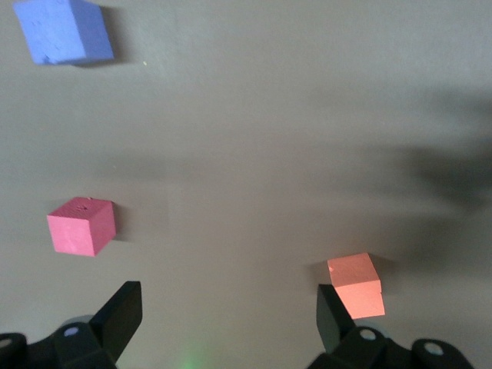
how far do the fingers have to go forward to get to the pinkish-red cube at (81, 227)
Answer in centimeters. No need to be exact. 23 centimeters
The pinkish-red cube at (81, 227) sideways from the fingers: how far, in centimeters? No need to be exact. 22 centimeters left
